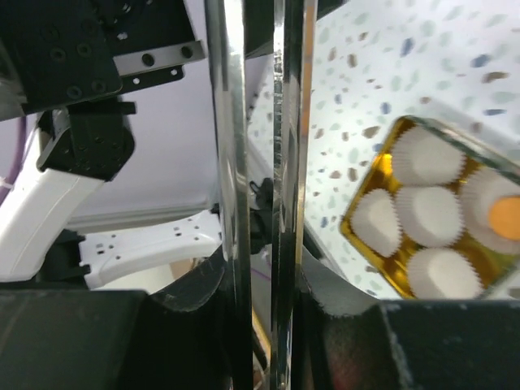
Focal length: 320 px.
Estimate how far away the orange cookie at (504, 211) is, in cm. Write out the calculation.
Actual span: about 3.8 cm
Endpoints: (504, 197), (504, 237)
Span in pixels = 237 - 197 = 40 px
Depth = focal length * actual span / span in pixels = 320 * 3.8 / 40 = 30.4 cm
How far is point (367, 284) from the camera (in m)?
0.461
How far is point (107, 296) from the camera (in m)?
0.034
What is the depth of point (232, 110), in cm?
6.4
